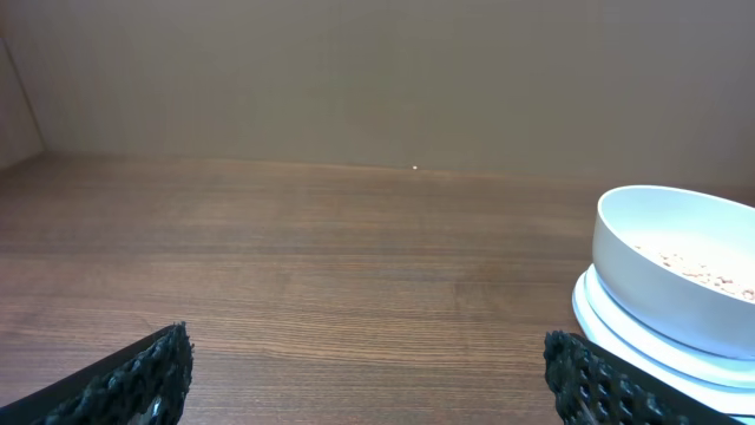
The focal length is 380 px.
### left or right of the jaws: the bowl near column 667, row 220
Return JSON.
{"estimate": "right"}

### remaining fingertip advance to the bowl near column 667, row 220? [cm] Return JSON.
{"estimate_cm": 25.1}

